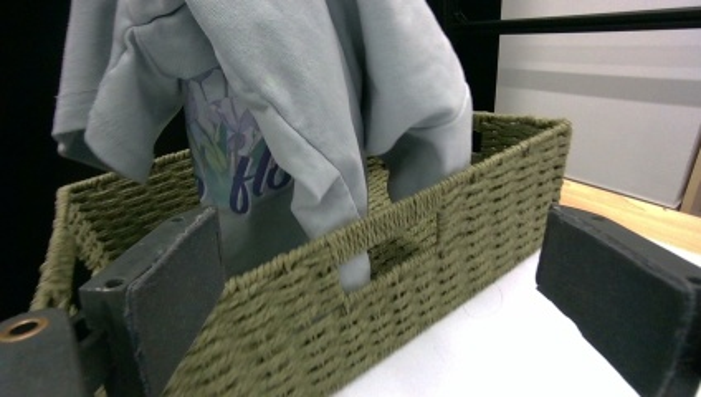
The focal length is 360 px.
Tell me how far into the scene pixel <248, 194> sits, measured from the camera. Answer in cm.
20.8 cm
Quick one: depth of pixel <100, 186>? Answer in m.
0.340 m
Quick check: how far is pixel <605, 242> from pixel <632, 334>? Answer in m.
0.018 m
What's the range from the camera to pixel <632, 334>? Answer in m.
0.068 m
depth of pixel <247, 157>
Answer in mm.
198 mm
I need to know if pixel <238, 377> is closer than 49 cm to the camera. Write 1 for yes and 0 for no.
1
